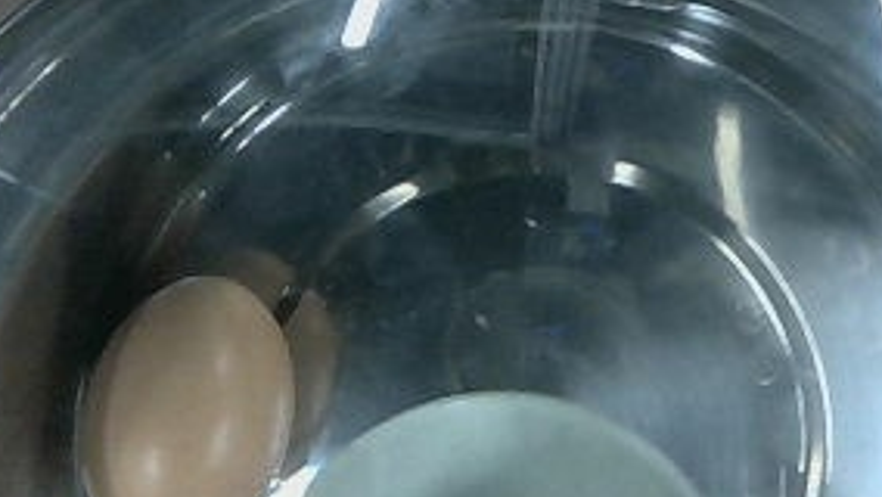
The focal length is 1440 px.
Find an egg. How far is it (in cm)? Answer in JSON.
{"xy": [187, 408], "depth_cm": 29.8}
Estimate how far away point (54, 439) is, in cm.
28.7
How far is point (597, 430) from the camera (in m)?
0.207
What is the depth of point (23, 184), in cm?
24.7
